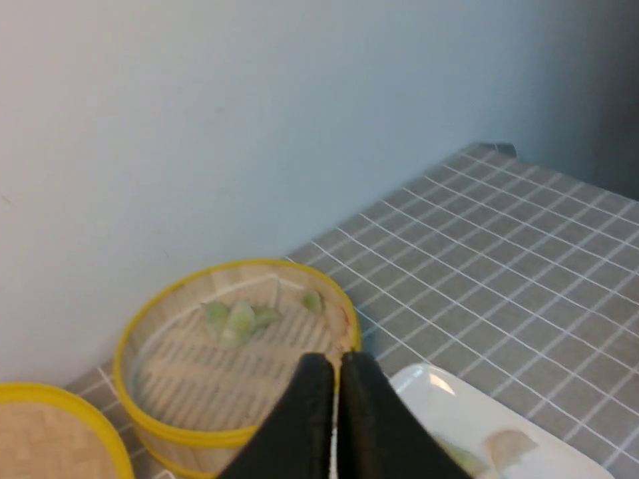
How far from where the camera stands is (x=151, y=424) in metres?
0.544

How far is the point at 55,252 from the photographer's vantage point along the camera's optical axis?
616mm

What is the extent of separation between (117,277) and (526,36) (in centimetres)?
73.1

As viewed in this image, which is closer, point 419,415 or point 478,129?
point 419,415

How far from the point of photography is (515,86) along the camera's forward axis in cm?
101.9

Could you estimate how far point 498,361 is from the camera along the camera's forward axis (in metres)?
0.647

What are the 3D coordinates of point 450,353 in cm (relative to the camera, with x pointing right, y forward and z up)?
(14.6, 66.5, -12.7)

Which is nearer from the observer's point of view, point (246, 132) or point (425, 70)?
point (246, 132)

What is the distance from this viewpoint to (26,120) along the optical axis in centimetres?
54.5

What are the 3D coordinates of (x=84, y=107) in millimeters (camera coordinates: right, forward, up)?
(-222, 573, 125)

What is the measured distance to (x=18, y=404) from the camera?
0.578m

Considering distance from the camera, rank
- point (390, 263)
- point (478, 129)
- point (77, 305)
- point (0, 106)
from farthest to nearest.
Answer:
point (478, 129), point (390, 263), point (77, 305), point (0, 106)

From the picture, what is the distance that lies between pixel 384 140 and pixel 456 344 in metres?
0.331

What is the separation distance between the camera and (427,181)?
0.980 meters

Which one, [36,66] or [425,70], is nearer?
[36,66]

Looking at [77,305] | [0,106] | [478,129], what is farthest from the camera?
[478,129]

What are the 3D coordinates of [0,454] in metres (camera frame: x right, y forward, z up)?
(-0.290, 0.551, -0.197)

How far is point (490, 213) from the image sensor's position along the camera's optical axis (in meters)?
0.888

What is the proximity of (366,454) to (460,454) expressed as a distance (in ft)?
1.683

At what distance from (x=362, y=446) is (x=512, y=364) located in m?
0.603

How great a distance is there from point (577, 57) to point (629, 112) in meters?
0.310

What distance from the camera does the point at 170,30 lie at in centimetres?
59.5

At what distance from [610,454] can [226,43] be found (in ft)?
1.801
